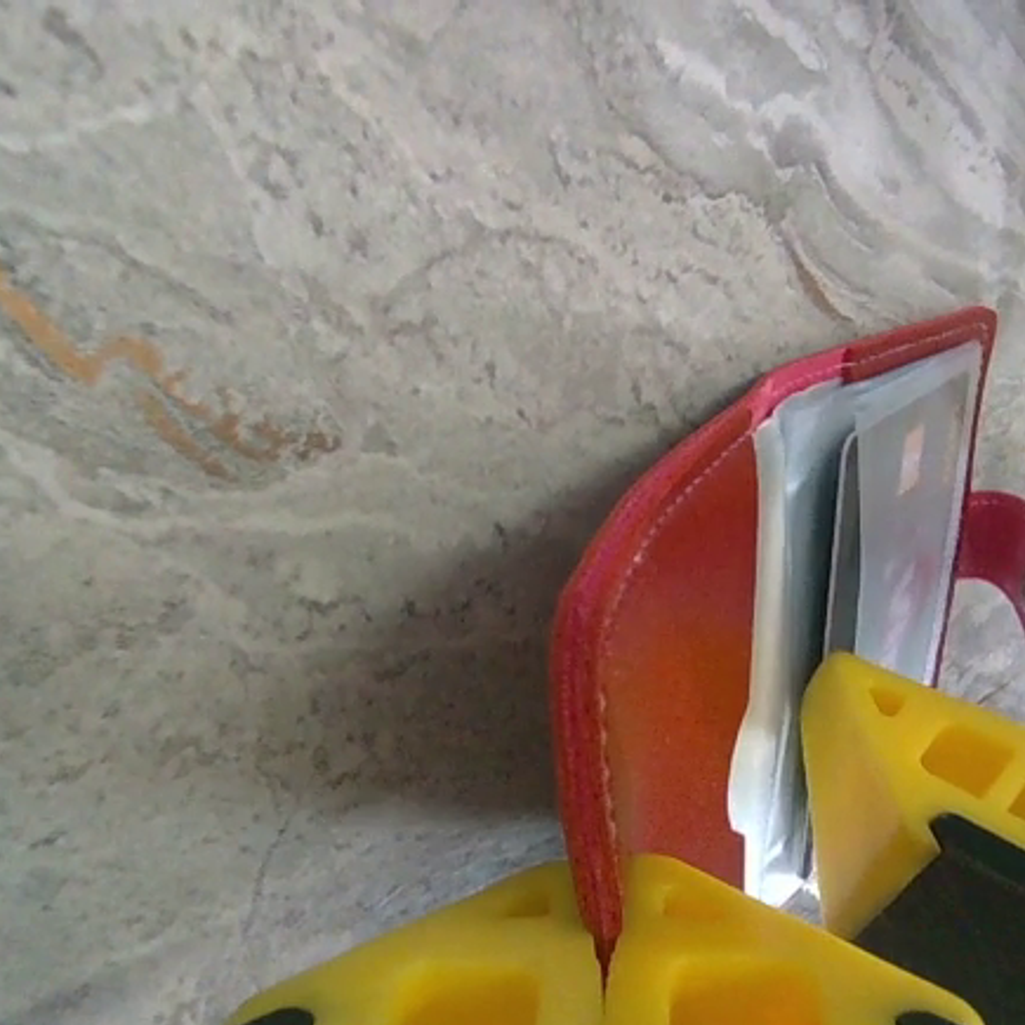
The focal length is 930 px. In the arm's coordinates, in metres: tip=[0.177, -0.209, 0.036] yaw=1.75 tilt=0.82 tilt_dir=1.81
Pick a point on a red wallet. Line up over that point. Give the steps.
Red wallet: pixel (658, 599)
Spot straight below the gripper: (429, 796)
Error right in the image ~ 0.020 m
Error up in the image ~ 0.025 m
Image right, in the arm's axes = (cos(yaw), sin(yaw)) = (cos(1.75), sin(1.75)) = (-0.178, 0.984)
Image up, in the arm's axes = (-sin(yaw), cos(yaw)) = (-0.984, -0.178)
Move = error right * image right + error up * image up = 0.020 * (-0.178, 0.984) + 0.025 * (-0.984, -0.178) = (-0.028, 0.015) m
Target = tip + move = (0.177, -0.209) + (-0.028, 0.015) = (0.149, -0.194) m
Length of the move = sqrt((-0.028)**2 + 0.015**2) = 0.032 m
Lined up already (within 0.02 m)? 0.032 >= 0.02, so no
